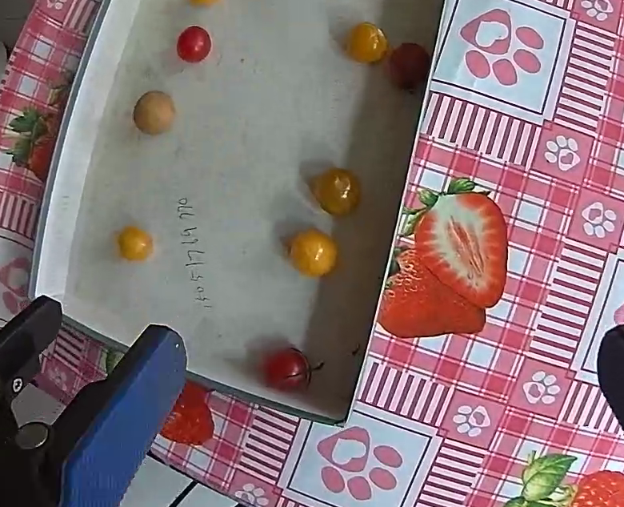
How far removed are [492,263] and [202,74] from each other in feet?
0.658

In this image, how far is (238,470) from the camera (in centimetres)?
27.7

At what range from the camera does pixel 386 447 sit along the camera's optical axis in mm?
258

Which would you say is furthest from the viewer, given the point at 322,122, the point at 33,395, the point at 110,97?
the point at 33,395

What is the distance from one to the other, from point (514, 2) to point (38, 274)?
333 millimetres

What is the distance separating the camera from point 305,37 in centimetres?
26.4

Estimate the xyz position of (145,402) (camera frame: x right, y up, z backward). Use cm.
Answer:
(-3.7, -3.2, -9.9)

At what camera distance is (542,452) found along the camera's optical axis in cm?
23.5

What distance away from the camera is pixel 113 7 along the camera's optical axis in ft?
0.895

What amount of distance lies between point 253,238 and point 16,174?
0.188 meters

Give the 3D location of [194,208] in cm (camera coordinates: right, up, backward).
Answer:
(-6.9, 2.5, -28.0)

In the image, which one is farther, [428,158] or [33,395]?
[33,395]

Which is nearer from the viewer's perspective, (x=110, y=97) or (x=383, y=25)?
(x=383, y=25)

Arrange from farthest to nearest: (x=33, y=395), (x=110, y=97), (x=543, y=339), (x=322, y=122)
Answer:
(x=33, y=395) → (x=110, y=97) → (x=322, y=122) → (x=543, y=339)

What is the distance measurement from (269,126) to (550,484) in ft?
0.848

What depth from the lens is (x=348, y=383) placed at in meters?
0.251

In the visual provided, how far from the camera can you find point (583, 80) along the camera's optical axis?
0.228 meters

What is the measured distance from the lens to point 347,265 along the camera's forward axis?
0.258m

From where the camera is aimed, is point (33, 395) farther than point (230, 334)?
Yes

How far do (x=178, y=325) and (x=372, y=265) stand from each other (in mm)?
120

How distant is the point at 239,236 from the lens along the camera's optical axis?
0.273m

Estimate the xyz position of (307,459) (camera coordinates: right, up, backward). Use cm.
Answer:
(-0.6, -11.9, -26.9)

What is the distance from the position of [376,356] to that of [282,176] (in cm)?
11.0
